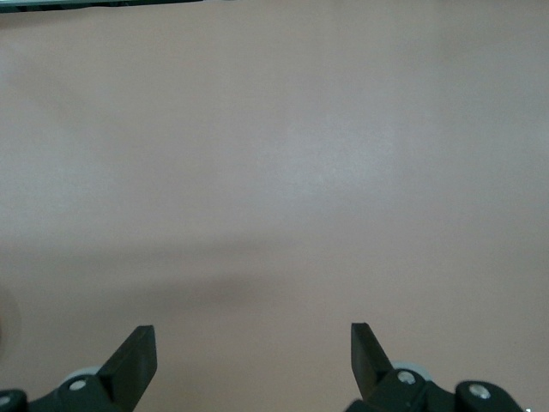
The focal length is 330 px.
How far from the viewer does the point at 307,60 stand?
59.9 cm

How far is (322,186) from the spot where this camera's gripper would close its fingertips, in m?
0.465

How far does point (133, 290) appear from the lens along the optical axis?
615 mm

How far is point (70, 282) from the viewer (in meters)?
0.615

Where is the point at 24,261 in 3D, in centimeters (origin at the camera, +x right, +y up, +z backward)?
(-47.0, -10.1, -61.3)

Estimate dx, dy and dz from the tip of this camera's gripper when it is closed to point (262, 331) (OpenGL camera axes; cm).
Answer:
(-1.6, -17.2, -45.4)

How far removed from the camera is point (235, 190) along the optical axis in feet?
1.998

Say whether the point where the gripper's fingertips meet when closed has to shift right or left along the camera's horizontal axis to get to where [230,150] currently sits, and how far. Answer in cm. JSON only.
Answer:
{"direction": "left", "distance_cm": 7.4}

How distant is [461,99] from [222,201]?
47.5 centimetres

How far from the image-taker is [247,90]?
23.69 inches

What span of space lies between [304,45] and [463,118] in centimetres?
32.1

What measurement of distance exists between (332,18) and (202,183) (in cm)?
38.0

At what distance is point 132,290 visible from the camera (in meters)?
0.615

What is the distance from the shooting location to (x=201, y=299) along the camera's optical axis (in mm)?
615

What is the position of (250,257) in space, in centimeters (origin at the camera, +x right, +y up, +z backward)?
(-4.9, -9.2, -61.3)

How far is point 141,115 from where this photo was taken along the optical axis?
0.604 m

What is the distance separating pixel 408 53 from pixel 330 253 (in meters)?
0.391

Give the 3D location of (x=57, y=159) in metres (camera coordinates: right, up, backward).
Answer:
(-0.403, 0.089, -0.607)

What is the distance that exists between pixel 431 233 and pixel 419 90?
0.263 metres

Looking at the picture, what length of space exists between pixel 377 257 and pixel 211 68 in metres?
0.461

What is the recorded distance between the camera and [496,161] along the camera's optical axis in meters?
0.605

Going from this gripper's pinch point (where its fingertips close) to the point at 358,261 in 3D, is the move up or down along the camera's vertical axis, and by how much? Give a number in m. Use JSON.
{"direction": "down", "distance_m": 0.040}
